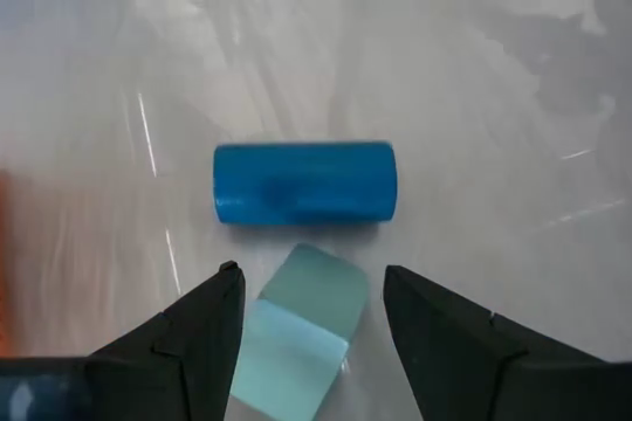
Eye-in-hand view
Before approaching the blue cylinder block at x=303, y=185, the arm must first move 0 centimetres to the left and 2 centimetres up.
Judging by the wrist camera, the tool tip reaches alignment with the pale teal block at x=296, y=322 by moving down.
